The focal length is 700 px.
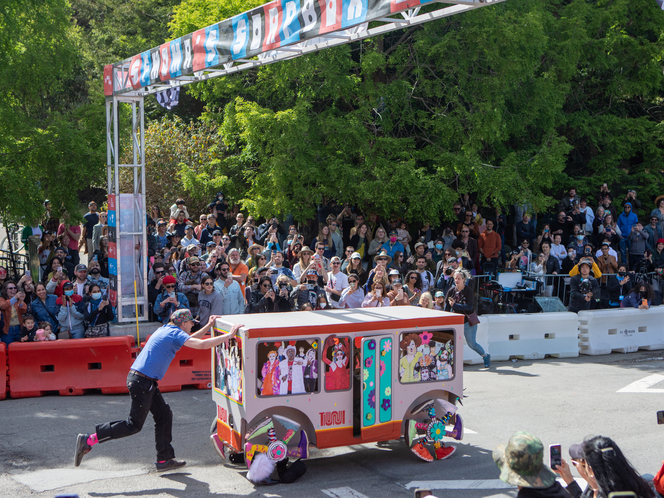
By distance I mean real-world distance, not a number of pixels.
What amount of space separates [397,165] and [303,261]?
11.9 ft

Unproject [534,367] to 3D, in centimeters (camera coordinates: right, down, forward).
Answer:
(373, 218, 1284)

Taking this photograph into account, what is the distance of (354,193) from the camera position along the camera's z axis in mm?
16820

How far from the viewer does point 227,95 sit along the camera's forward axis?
66.1 ft

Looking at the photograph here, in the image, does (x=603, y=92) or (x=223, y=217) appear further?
(x=603, y=92)

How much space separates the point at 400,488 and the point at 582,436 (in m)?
2.92

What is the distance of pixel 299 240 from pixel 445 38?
597 centimetres

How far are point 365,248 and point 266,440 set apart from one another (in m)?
10.3

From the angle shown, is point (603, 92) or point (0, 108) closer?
point (0, 108)

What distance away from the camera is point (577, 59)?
19.0 metres

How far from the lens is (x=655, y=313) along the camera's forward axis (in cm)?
1460

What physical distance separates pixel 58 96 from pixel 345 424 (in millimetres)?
21222

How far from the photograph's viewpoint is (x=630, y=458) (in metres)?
7.87

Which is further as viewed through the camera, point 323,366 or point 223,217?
point 223,217

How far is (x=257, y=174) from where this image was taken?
725 inches

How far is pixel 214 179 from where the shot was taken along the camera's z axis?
770 inches

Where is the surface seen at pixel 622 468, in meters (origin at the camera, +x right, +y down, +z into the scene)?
(1.79, 1.35, 4.27)

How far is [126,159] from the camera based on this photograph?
63.4 ft

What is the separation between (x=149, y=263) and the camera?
14.5 meters

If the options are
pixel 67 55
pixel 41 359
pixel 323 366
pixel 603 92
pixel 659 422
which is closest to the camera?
pixel 659 422

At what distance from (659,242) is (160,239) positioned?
12.8m

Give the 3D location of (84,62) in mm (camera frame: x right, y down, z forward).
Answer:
(-7263, -5462, 20762)

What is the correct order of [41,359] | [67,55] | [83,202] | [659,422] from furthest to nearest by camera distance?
[83,202] → [67,55] → [41,359] → [659,422]
